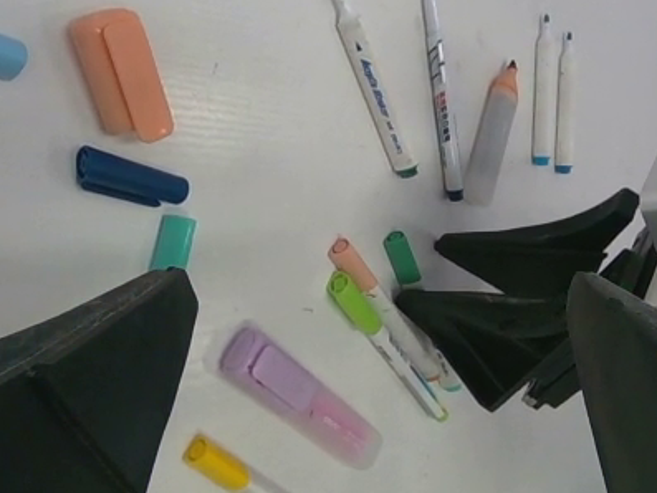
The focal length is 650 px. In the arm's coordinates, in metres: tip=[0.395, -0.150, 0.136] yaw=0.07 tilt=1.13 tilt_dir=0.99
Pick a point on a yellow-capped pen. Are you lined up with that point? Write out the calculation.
Yellow-capped pen: pixel (260, 490)
Going straight down, the gripper lands at: (100, 236)
Gap right in the image ≈ 0.067 m
Gap up in the image ≈ -0.121 m
Image right, in the arm's axes = (cos(yaw), sin(yaw)) = (cos(0.07), sin(0.07)) = (0.998, 0.070)
Image up, in the arm's axes = (-sin(yaw), cos(yaw)) = (-0.070, 0.998)
Move = gap right × image right + gap up × image up = 0.067 × (0.998, 0.070) + (-0.121) × (-0.070, 0.998) = (0.075, -0.116) m
Goal = tip + move = (0.395, -0.150) + (0.075, -0.116) = (0.470, -0.266) m
Distance to move = √(0.075² + (-0.116)²) = 0.138 m
Lined up (within 0.02 m)? 0.138 ≥ 0.02, so no
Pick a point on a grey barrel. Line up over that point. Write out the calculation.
Grey barrel: pixel (490, 131)
Going straight down, the gripper lands at: (100, 236)
Gap right in the image ≈ 0.254 m
Gap up in the image ≈ 0.045 m
Image right, in the arm's axes = (cos(yaw), sin(yaw)) = (cos(0.07), sin(0.07)) = (0.998, 0.070)
Image up, in the arm's axes = (-sin(yaw), cos(yaw)) = (-0.070, 0.998)
Move = gap right × image right + gap up × image up = 0.254 × (0.998, 0.070) + 0.045 × (-0.070, 0.998) = (0.250, 0.063) m
Goal = tip + move = (0.395, -0.150) + (0.250, 0.063) = (0.645, -0.087) m
Distance to move = √(0.250² + 0.063²) = 0.258 m
Lined up before moving (within 0.02 m)? 0.258 ≥ 0.02, so no
